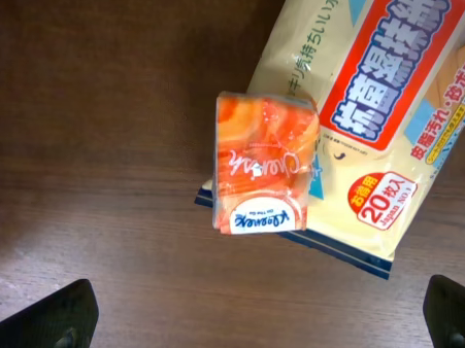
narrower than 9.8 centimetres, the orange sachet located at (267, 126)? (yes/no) Yes
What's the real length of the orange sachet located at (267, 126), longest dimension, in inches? 2.9 inches
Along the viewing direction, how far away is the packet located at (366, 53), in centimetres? 17.7 centimetres
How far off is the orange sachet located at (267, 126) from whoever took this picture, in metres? 0.170 metres
